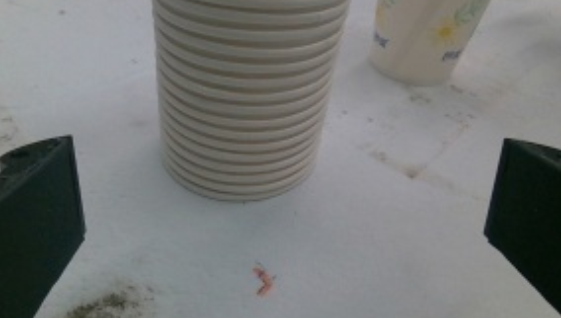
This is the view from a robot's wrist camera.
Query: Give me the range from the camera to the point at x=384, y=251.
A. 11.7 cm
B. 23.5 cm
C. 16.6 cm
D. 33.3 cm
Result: C. 16.6 cm
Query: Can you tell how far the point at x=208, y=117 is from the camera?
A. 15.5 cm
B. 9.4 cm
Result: A. 15.5 cm
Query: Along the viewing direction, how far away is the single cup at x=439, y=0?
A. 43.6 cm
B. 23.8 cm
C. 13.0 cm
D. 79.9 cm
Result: B. 23.8 cm
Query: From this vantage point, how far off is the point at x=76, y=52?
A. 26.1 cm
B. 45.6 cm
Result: A. 26.1 cm
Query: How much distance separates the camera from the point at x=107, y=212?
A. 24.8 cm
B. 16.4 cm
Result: B. 16.4 cm
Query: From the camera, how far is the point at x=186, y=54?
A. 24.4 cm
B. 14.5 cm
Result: B. 14.5 cm
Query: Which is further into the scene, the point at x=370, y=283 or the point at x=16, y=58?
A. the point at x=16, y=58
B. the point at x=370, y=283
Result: A. the point at x=16, y=58
